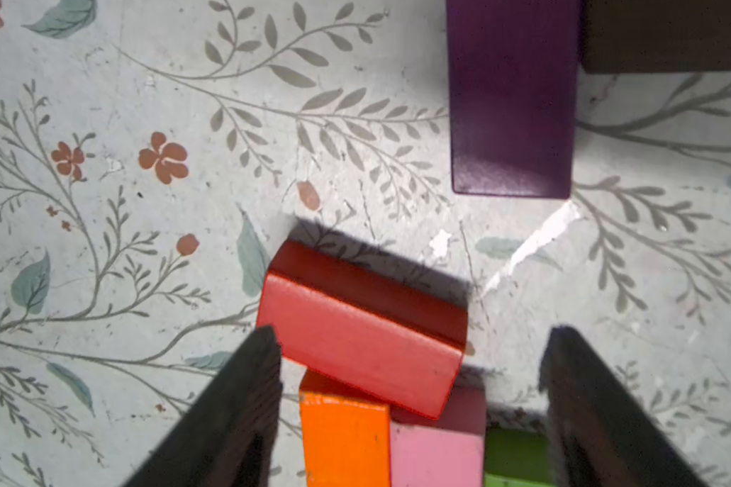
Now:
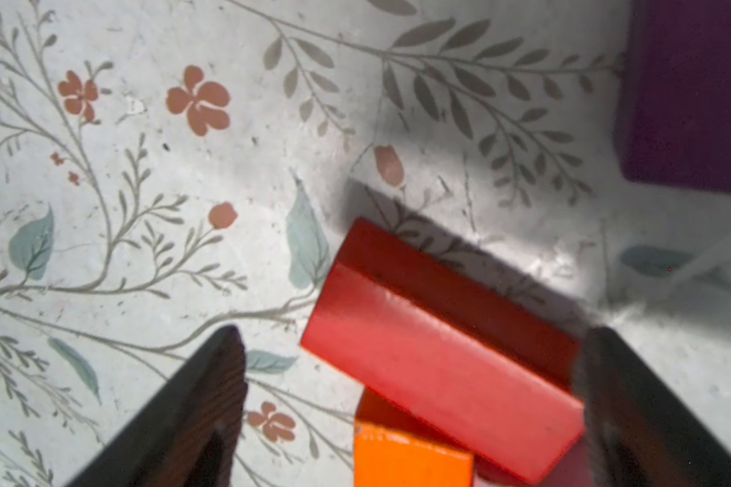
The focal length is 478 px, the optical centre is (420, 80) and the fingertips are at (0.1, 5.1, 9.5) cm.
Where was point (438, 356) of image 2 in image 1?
[352, 333]
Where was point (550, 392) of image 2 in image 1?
[437, 346]
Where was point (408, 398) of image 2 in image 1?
[335, 368]
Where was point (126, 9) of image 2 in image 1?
[104, 93]
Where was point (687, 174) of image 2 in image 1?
[492, 187]
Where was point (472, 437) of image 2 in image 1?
[386, 390]
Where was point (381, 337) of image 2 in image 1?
[311, 326]
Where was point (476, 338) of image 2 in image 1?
[382, 316]
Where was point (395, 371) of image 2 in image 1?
[324, 350]
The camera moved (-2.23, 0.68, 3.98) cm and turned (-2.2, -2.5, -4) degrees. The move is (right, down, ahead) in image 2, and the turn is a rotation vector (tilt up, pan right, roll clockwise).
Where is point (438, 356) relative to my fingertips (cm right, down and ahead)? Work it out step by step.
Match in image 1: (352, 333)
Lens distortion: small
Without the rotation = (352, 333) rotated by (2.2, 2.5, 4) degrees = (358, 304)
Parallax in x = 358 - 438 = -80 px
Pixels from centre = 358 - 420 = -62 px
Depth = (focal length * move right - pixels from centre * move ahead) / parallax = (478 * (-2.23) - (-62) * 3.98) / (-80) = (-1065.94 - (-246.76)) / (-80) = -819.18 / (-80) = 10.2 cm
Right of the camera ≈ 0.4 cm
Down from the camera ≈ 5.5 cm
Offset = (right, down, depth) - fingertips = (0.4, 5.5, 10.2) - (0.1, 5.1, 9.5) = (0.3, 0.4, 0.7) cm
Between the fingers? yes
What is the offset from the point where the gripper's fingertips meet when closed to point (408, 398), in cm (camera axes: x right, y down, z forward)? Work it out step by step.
Match in image 1: (335, 368)
Lens distortion: small
Without the rotation = (335, 368) rotated by (2.2, 2.5, 4) degrees = (339, 336)
Parallax in x = 339 - 408 = -69 px
Pixels from centre = 339 - 420 = -81 px
Depth = (focal length * move right - pixels from centre * move ahead) / parallax = (478 * (-2.23) - (-81) * 3.98) / (-69) = (-1065.94 - (-322.38)) / (-69) = -743.56 / (-69) = 10.8 cm
Right of the camera ≈ -0.3 cm
Down from the camera ≈ 6.7 cm
Offset = (right, down, depth) - fingertips = (-0.3, 6.7, 10.8) - (0.1, 5.1, 9.5) = (-0.4, 1.6, 1.3) cm
Between the fingers? no
